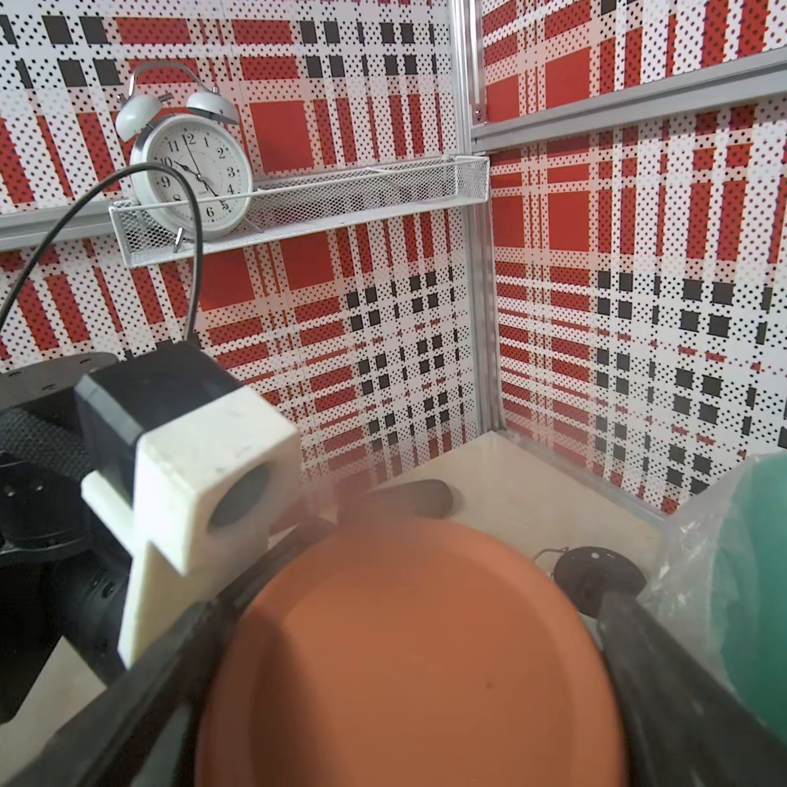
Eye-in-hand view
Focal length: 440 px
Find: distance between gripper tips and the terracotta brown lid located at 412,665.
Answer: 1.0 cm.
